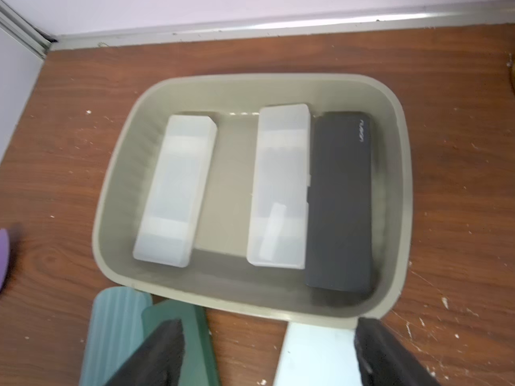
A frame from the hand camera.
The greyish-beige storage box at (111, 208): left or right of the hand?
Left
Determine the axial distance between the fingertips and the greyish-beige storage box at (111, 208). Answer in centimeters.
23.7 centimeters
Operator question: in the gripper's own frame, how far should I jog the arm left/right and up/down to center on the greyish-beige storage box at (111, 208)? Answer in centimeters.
Left 19.0 centimeters, down 9.7 centimeters
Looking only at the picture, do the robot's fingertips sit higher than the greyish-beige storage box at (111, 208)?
No
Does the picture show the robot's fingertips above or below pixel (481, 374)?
Above
